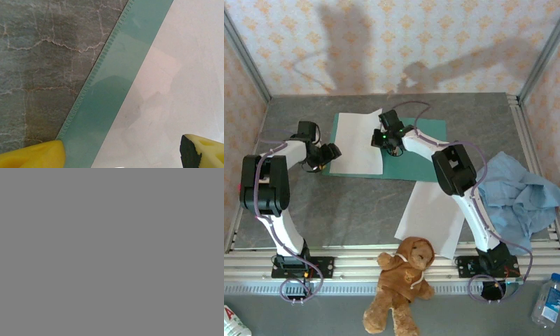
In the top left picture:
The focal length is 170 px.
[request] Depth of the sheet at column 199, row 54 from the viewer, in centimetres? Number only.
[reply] 11.5
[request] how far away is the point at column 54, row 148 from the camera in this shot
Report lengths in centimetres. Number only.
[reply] 8.5
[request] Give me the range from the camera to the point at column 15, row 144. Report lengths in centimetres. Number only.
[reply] 8.7
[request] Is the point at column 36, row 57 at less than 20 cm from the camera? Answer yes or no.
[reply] yes
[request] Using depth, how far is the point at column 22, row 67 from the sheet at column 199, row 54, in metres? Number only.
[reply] 0.108
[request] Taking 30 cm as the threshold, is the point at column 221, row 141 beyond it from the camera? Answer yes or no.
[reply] no
